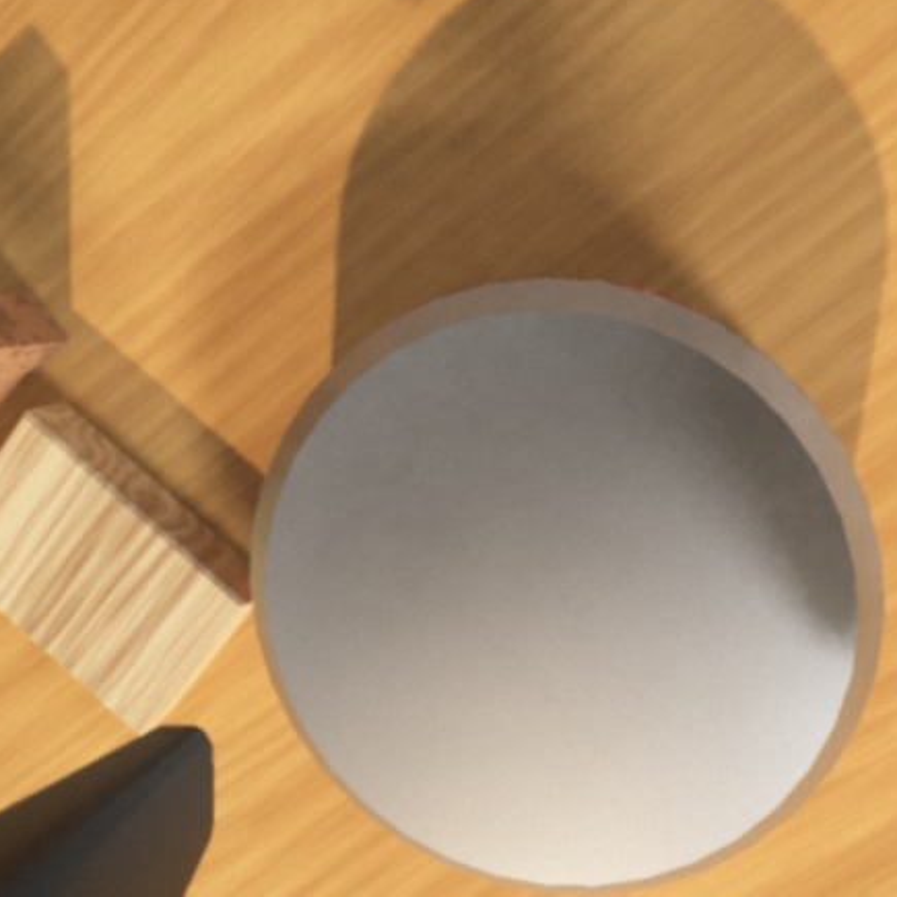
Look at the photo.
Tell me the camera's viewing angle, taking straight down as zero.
16°
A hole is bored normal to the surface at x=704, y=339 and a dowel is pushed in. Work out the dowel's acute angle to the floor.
46°
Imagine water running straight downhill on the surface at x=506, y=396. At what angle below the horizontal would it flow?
0°
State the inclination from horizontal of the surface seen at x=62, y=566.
0°
